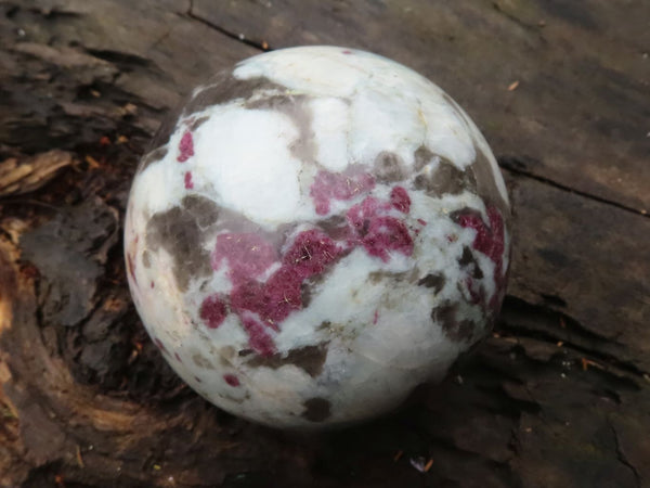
Say the depth of the polished stone sphere at 316,235. Answer in a sentence.
Answer:
It's 19.5 centimetres away.
Estimate how far from the lens pixel 488,271 is. Answer in a sentence.
Answer:
I'd estimate 21.0 centimetres.
Depth check: which is nearer the camera, pixel 324,106 or pixel 34,80? Tell me briefly.
Answer:
Closer: pixel 324,106
depth from camera for pixel 15,313
Tell me briefly.
Answer:
About 24.8 centimetres from the camera.
Measure the polished stone sphere at 316,235 to pixel 324,106, straight line. Tell me briefly.
Answer:
Just about 2.6 centimetres.
